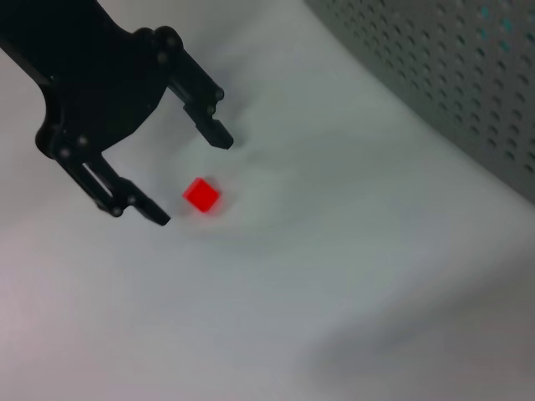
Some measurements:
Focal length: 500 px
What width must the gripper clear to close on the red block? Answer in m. About 0.019 m.
